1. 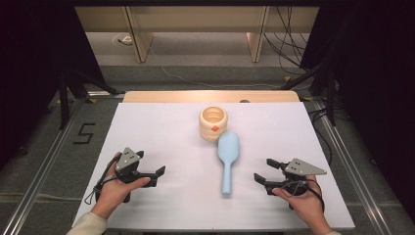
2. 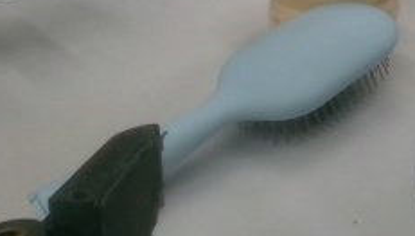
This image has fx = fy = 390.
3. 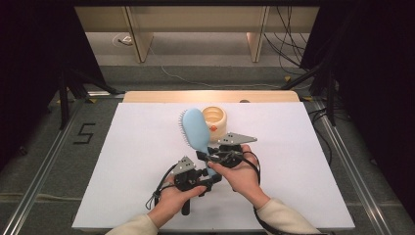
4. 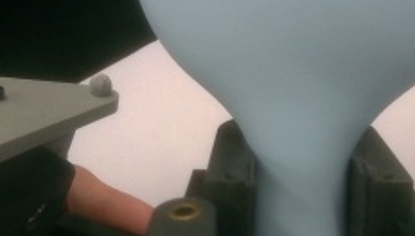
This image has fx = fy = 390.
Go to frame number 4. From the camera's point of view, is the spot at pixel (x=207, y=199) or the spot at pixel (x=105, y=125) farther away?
My answer is the spot at pixel (x=105, y=125).

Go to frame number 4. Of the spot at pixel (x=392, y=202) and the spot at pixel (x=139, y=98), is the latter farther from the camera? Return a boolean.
true

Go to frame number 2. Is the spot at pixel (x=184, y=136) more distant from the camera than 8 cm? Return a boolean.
true

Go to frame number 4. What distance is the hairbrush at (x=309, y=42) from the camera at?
I'd say 7.1 cm.

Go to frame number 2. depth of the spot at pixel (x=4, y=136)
26.8 cm, roughly.

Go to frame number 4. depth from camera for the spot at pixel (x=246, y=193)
About 7.4 cm from the camera.

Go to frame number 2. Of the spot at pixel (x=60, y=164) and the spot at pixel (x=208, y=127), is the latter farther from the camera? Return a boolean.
false

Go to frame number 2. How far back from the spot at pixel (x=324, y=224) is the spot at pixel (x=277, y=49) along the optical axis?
Close to 5.2 cm.

